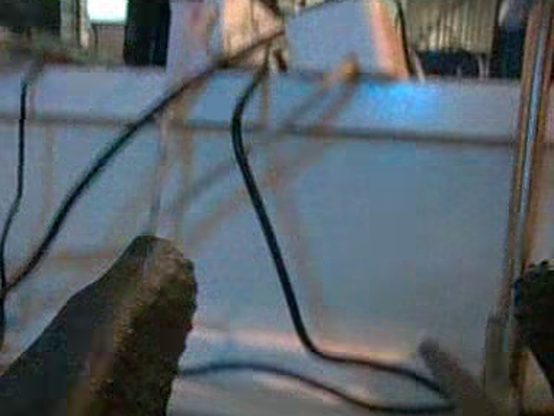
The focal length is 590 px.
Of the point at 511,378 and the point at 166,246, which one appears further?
the point at 511,378

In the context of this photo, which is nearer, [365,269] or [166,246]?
[166,246]

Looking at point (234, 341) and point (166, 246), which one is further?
point (234, 341)

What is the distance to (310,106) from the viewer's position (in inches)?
15.91

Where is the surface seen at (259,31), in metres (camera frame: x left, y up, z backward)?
(0.012, 0.128, -0.427)

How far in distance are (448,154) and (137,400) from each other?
339 millimetres

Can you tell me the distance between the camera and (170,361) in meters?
0.086

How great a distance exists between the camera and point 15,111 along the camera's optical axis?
467 mm

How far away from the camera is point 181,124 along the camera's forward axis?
1.420ft

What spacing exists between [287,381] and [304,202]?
134mm

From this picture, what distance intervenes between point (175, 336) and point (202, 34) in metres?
0.353

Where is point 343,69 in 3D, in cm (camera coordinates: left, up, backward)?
(-4.4, 9.0, -37.5)

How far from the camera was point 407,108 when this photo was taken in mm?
383

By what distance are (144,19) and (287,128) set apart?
16.7 cm

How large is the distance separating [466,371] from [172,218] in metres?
0.240

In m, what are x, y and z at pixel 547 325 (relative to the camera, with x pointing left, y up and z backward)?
(-0.045, -0.019, -0.092)

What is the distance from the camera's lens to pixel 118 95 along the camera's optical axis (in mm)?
439

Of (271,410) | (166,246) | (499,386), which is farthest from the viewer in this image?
(271,410)

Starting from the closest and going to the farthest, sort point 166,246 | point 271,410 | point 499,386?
point 166,246, point 499,386, point 271,410

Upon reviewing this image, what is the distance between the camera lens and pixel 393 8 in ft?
1.223

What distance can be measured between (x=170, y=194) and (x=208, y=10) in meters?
0.135

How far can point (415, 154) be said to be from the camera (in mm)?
386

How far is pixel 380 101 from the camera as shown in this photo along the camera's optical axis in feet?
1.272
